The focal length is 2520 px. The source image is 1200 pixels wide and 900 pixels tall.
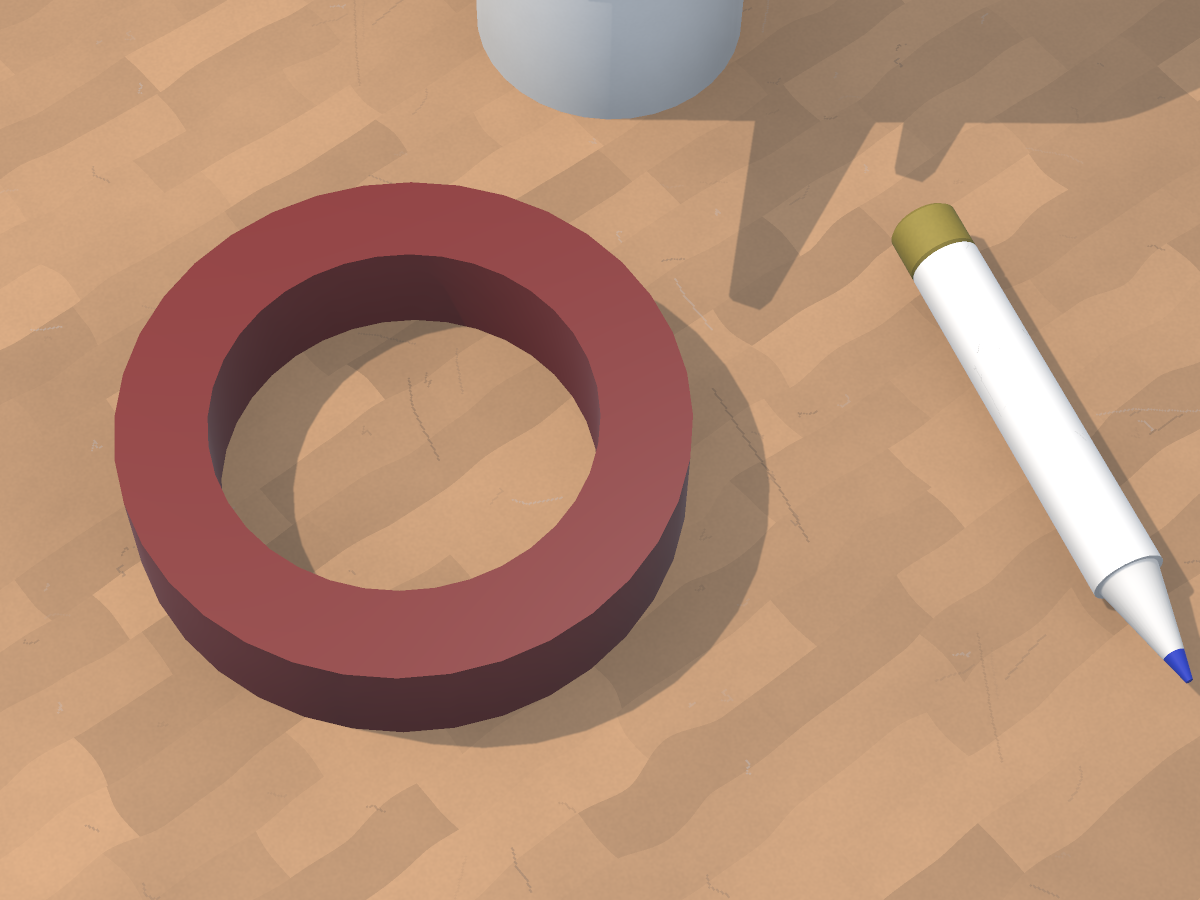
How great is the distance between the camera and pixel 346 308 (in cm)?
52.0

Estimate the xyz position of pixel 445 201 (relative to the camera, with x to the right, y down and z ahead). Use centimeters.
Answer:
(-3.2, -5.1, 51.5)

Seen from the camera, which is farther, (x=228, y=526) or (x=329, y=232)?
(x=329, y=232)

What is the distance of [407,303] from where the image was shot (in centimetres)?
52.3

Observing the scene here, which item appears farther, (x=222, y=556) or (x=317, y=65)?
(x=317, y=65)

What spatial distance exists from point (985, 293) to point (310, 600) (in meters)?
0.153

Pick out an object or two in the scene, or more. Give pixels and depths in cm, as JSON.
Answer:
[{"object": "marker", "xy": [1040, 426], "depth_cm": 50.1}]

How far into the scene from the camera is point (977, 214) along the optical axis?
0.545 meters

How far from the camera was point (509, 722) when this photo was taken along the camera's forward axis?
482 mm

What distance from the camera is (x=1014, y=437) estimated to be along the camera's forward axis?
0.505 metres

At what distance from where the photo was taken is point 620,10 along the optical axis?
525 millimetres

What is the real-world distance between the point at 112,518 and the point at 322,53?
0.407ft

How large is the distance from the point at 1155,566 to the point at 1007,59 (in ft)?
0.447

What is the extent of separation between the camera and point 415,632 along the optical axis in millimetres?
465

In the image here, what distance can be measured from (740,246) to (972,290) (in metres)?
0.053

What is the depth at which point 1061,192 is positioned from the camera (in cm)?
54.8

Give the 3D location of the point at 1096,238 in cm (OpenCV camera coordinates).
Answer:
(10.7, -4.5, 54.2)

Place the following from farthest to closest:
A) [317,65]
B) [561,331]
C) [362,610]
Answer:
1. [317,65]
2. [561,331]
3. [362,610]
